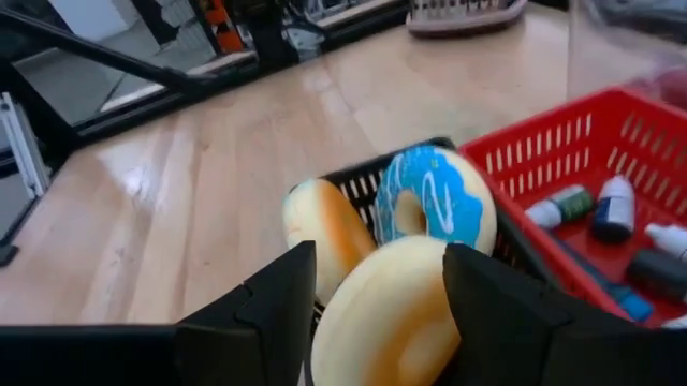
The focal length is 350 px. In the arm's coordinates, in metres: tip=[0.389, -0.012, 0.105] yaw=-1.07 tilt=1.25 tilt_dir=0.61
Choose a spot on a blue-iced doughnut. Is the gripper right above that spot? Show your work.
Blue-iced doughnut: at (432, 209)
Where the gripper would land: (395, 300)
Error right in the picture ≈ 0.022 m
Error up in the picture ≈ 0.062 m
Picture right, in the arm's axes = (cos(yaw), sin(yaw)) = (cos(-1.07), sin(-1.07)) = (0.480, -0.877)
Picture up, in the arm's axes = (-sin(yaw), cos(yaw)) = (0.877, 0.480)
Move = error right · picture right + error up · picture up = 0.022 · (0.480, -0.877) + 0.062 · (0.877, 0.480) = (0.065, 0.010) m
New position = tip + move = (0.389, -0.012) + (0.065, 0.010) = (0.454, -0.002) m
Distance to move = √(0.065² + 0.010²) = 0.066 m
Lined up (within 0.02 m)? 0.066 ≥ 0.02, so no
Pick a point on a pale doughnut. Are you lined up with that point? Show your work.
Pale doughnut: at (382, 309)
Where the gripper would land: (395, 300)
Error right in the picture ≈ -0.005 m
Error up in the picture ≈ -0.002 m
Picture right, in the arm's axes = (cos(yaw), sin(yaw)) = (cos(-1.07), sin(-1.07)) = (0.480, -0.877)
Picture up, in the arm's axes = (-sin(yaw), cos(yaw)) = (0.877, 0.480)
Move = error right · picture right + error up · picture up = -0.005 · (0.480, -0.877) + (-0.002) · (0.877, 0.480) = (-0.004, 0.003) m
New position = tip + move = (0.389, -0.012) + (-0.004, 0.003) = (0.385, -0.009) m
Distance to move = √((-0.004)² + 0.003²) = 0.005 m
Lined up (within 0.02 m)? 0.005 < 0.02, so yes
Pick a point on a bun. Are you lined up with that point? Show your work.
Bun: at (325, 233)
Where the gripper would land: (395, 300)
Error right in the picture ≈ -0.033 m
Error up in the picture ≈ 0.052 m
Picture right, in the arm's axes = (cos(yaw), sin(yaw)) = (cos(-1.07), sin(-1.07)) = (0.480, -0.877)
Picture up, in the arm's axes = (-sin(yaw), cos(yaw)) = (0.877, 0.480)
Move = error right · picture right + error up · picture up = -0.033 · (0.480, -0.877) + 0.052 · (0.877, 0.480) = (0.030, 0.054) m
New position = tip + move = (0.389, -0.012) + (0.030, 0.054) = (0.419, 0.042) m
Distance to move = √(0.030² + 0.054²) = 0.062 m
Lined up (within 0.02 m)? 0.062 ≥ 0.02, so no
